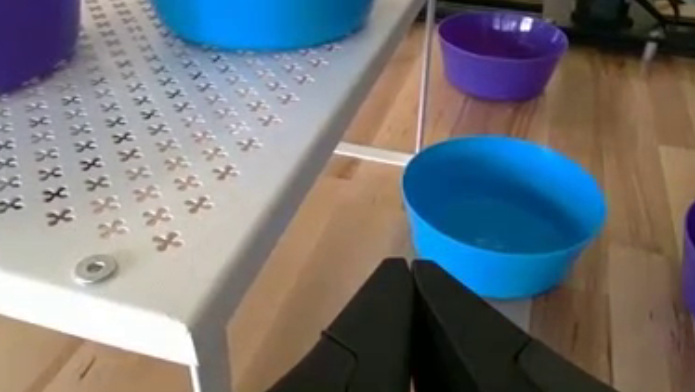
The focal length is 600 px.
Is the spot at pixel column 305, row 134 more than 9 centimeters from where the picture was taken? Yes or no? yes
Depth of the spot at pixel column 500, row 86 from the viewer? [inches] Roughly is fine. 21 inches
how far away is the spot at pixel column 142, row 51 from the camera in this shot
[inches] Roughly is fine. 10 inches
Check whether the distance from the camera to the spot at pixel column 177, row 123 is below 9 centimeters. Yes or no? no
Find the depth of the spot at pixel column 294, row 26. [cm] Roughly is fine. 24 centimeters
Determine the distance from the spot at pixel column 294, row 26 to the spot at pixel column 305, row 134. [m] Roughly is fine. 0.06 meters
